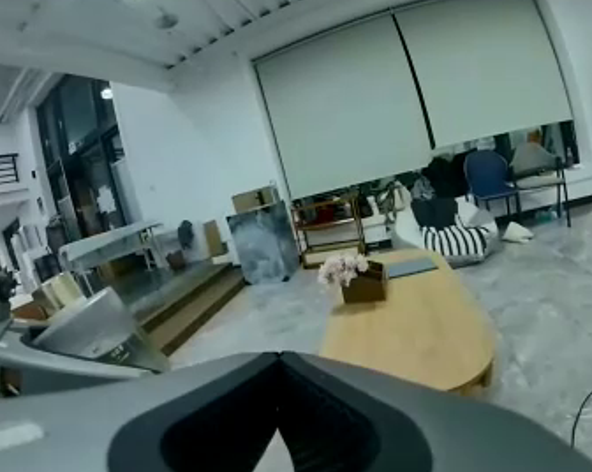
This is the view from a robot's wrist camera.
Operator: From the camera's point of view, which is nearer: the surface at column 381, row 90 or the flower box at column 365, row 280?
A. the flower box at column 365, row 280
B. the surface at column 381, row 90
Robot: A
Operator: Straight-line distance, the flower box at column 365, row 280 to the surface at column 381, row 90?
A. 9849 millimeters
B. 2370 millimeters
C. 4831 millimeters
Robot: B
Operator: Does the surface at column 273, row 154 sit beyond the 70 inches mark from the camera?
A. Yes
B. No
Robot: A
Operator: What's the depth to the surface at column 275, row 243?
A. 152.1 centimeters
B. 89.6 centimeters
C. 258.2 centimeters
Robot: C
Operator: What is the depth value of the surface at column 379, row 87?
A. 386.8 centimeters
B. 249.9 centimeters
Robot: B
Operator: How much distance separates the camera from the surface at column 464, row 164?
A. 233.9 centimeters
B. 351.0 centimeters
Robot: A
